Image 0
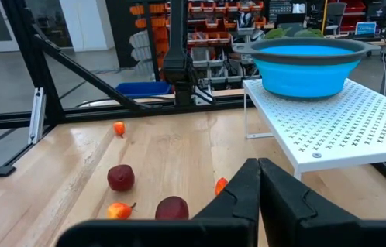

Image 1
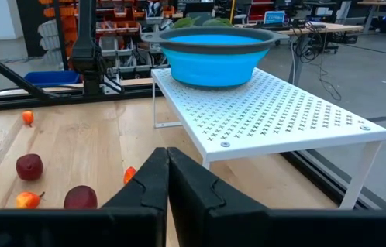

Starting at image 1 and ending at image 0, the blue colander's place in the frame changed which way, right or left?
right
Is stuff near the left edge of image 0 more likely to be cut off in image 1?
yes
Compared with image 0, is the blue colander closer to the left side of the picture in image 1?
yes
